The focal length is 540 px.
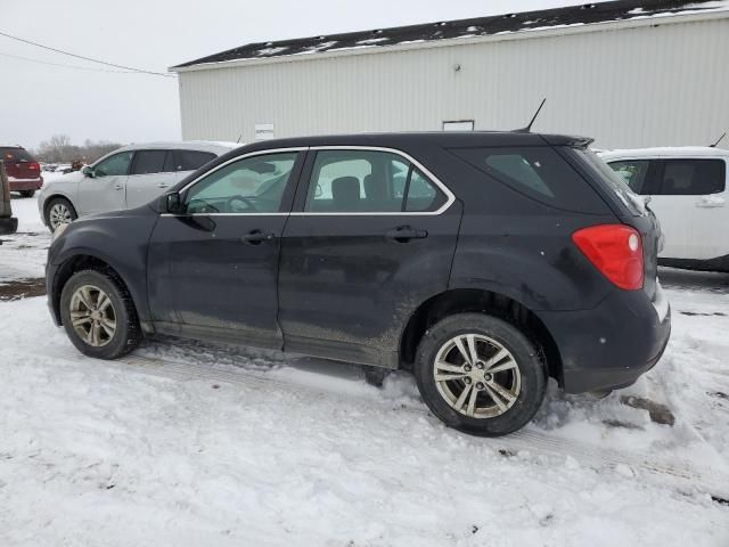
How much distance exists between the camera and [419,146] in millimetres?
3148

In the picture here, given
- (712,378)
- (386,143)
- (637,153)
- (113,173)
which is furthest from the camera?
(113,173)

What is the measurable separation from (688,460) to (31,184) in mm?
20058

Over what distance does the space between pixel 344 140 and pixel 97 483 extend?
231 cm

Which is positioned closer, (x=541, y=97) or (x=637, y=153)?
(x=637, y=153)

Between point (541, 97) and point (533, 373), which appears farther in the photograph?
point (541, 97)

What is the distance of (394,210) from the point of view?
315 cm

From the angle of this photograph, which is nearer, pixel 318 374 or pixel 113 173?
pixel 318 374

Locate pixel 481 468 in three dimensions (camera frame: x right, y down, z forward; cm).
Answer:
(59, 99, 275)

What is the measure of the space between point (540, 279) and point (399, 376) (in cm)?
139

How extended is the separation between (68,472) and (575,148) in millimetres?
3082

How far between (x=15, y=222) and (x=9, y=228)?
4.5 inches

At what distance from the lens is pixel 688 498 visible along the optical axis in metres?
2.51

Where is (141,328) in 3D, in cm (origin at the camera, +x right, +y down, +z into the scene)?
(-166, 41, 405)

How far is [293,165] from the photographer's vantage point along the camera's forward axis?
3.53 meters

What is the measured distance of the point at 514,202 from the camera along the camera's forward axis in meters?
2.88

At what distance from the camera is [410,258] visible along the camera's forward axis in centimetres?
303

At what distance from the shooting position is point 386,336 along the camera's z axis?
10.4 ft

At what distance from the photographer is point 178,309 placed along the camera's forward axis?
381 cm

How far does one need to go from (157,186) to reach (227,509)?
24.5 feet

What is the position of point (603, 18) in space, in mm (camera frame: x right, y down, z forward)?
(6390, -6817, 14555)

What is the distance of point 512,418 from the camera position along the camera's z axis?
116 inches

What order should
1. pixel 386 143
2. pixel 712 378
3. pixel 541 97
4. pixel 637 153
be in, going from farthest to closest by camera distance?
pixel 541 97 > pixel 637 153 > pixel 712 378 > pixel 386 143
